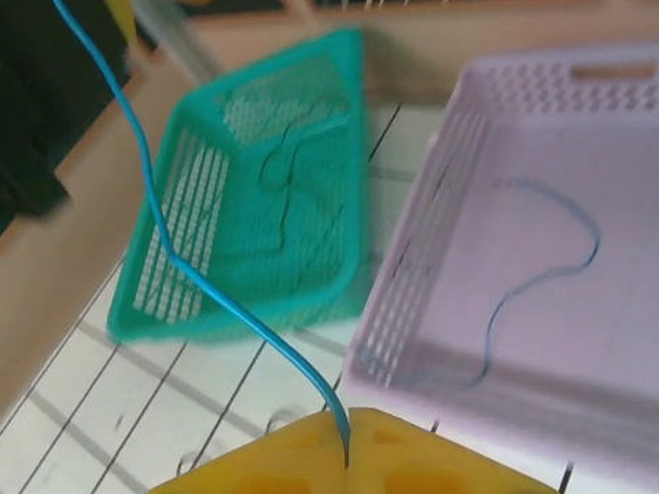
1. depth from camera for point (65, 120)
16.5cm
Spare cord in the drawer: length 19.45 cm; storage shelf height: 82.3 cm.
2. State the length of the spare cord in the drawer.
19.45 cm
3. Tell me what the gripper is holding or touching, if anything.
It is holding a blue cord.
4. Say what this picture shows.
Yellow gripper fingers hold a blue cord above a white surface with dark lines, with a green basket and a lilac basket that each have a cord inside.
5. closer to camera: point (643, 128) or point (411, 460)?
point (411, 460)
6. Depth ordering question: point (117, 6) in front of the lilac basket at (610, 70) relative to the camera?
yep
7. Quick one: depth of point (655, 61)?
43.1cm
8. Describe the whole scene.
A blue cord runs from the upper left down to the tips of a yellow gripper at the bottom. Behind it, a green basket and a lilac basket sit on a white surface marked with dark and grey lines, and each has a thin cord lying in it. The background is blurry, with a light wood-coloured edge around the surface.
